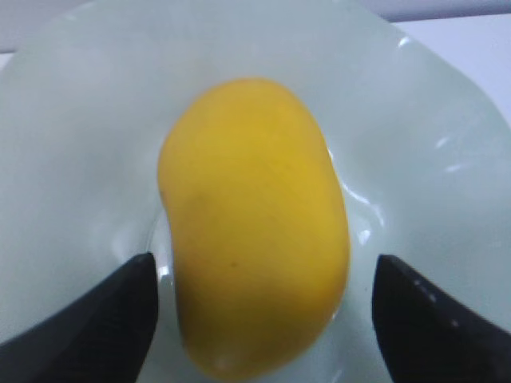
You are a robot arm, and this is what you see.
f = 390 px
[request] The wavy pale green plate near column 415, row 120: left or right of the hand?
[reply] right
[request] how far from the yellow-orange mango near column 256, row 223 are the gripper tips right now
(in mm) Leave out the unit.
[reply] 23
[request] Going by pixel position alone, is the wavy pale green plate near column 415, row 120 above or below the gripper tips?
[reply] above
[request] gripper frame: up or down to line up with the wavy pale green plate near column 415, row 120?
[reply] up
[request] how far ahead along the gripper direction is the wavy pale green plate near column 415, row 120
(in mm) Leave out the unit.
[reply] 72
